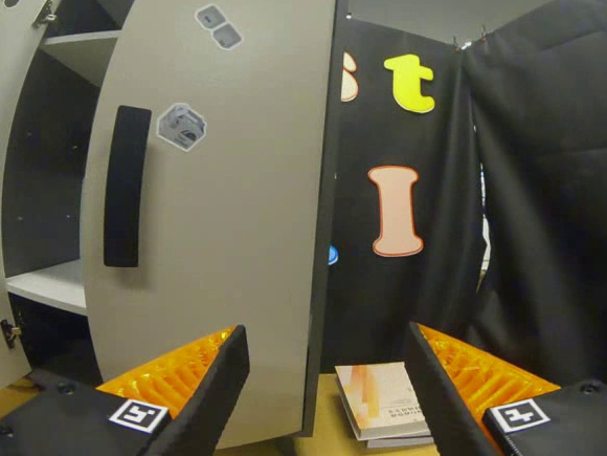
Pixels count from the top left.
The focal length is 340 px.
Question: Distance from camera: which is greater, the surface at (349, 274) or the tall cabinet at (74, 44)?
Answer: The surface at (349, 274), it's more distant.

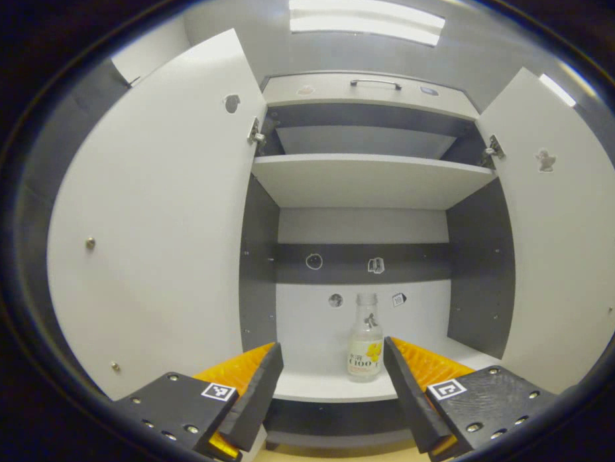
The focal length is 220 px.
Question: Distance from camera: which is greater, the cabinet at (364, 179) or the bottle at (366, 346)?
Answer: The cabinet, it's more distant.

